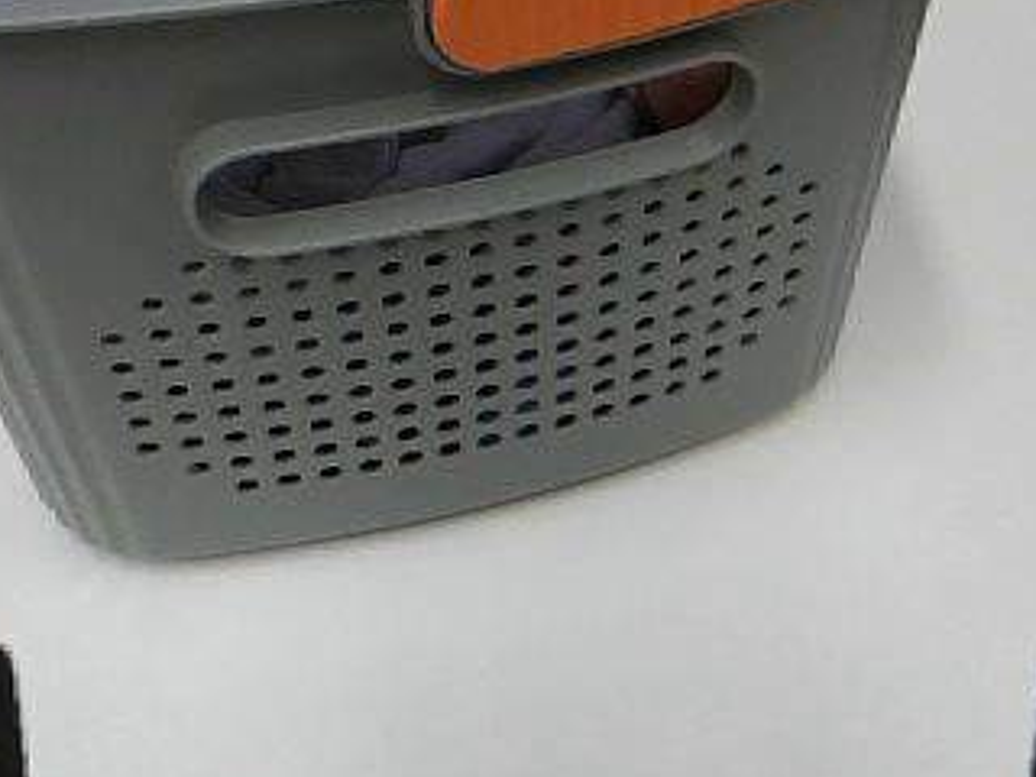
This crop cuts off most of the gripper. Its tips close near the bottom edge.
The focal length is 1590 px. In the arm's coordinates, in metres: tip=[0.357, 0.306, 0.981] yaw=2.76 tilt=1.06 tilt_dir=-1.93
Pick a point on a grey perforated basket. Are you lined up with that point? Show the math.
Grey perforated basket: at (218, 383)
Going straight down, the gripper lands: below the image
Error right in the image: about -0.073 m
Error up in the image: about 0.171 m
Image right, in the arm's axes = (cos(yaw), sin(yaw)) = (cos(2.76), sin(2.76)) = (-0.928, 0.372)
Image up, in the arm's axes = (-sin(yaw), cos(yaw)) = (-0.372, -0.928)
Move = error right * image right + error up * image up = -0.073 * (-0.928, 0.372) + 0.171 * (-0.372, -0.928) = (0.004, -0.186) m
New position = tip + move = (0.357, 0.306) + (0.004, -0.186) = (0.361, 0.120) m
Length of the move = sqrt(0.004^2 + (-0.186)^2) = 0.186 m
Lined up (within 0.02 m)? 0.186 >= 0.02, so no
